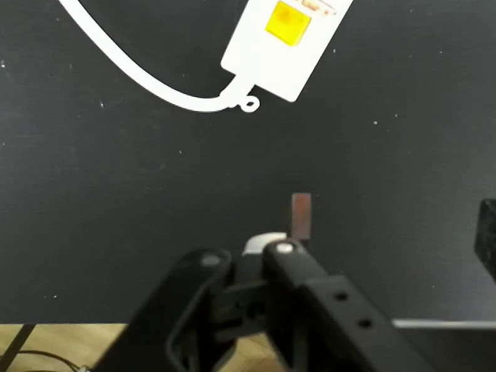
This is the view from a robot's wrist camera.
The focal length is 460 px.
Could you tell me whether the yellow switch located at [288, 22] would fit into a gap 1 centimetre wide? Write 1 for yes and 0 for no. 0
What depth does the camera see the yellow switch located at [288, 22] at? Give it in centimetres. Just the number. 25.6
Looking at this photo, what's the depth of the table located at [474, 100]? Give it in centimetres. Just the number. 32.1
